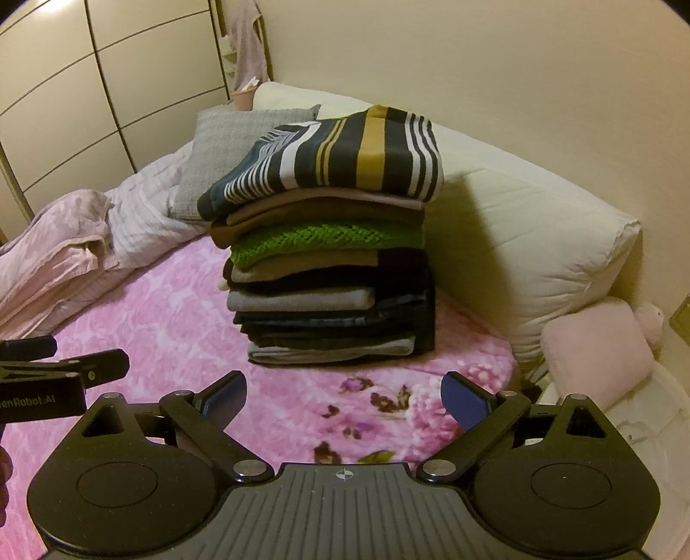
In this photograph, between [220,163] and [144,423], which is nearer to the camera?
[144,423]

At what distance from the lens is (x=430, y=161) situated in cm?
33.2

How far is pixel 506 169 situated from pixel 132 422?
664 mm

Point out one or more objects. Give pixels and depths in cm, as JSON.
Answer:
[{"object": "pink rose bedspread", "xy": [164, 327], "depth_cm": 65.5}, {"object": "small pink pillow", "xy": [600, 357], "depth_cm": 44.3}]

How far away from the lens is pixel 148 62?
5.252ft

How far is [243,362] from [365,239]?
35.3cm

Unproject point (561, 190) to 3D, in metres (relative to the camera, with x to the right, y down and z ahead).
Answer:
(0.432, -0.200, 0.490)

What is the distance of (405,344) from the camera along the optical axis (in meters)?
0.496

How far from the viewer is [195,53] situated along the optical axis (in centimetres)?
180.8

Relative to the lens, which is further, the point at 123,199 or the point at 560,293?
the point at 123,199

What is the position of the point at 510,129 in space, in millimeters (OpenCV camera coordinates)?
(418, -405, 632)

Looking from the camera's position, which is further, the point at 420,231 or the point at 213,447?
the point at 420,231

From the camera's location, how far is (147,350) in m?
0.609

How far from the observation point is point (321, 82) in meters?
1.221

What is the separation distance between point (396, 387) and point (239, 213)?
0.372m

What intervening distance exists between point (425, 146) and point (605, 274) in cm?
44.8

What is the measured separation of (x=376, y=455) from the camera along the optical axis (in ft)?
1.406

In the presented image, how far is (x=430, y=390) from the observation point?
510 millimetres
